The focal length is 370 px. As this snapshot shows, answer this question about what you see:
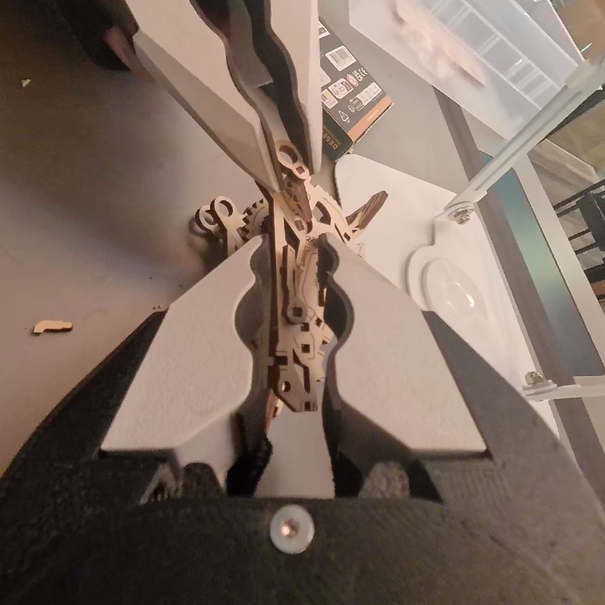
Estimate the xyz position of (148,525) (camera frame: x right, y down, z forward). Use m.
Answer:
(-0.021, 0.029, 0.052)

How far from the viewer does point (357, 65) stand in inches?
11.09

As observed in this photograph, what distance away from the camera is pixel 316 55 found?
0.410 feet

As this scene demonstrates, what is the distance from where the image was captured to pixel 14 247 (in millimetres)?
135

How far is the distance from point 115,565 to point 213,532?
0.040 feet

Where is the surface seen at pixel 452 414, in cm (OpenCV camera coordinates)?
(2.8, 2.0, 7.2)

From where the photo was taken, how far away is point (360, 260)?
115 mm

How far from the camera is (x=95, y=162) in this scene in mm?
163

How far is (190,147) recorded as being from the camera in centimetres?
19.5

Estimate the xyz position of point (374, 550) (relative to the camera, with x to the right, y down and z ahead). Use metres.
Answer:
(0.009, 0.031, 0.050)

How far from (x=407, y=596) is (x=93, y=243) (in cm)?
15.6

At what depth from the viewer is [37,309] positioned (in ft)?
0.435

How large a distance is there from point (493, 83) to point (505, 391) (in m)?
0.461

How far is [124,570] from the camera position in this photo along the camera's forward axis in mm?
48

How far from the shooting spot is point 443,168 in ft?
1.148
